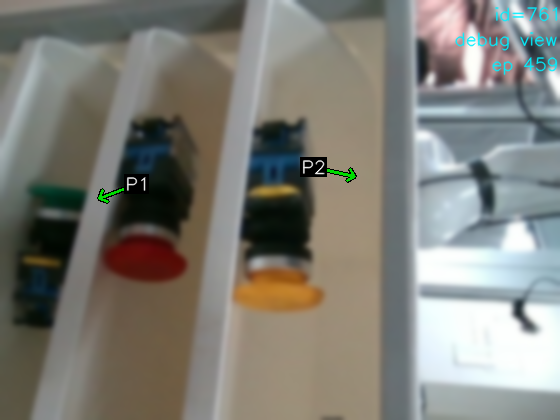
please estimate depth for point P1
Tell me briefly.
Point P1 has a depth from the camera of 0.236 m.

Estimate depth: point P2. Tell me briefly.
The distance between the lens and point P2 is 0.234 m.

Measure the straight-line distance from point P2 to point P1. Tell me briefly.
The distance of point P2 from point P1 is about 0.117 m.

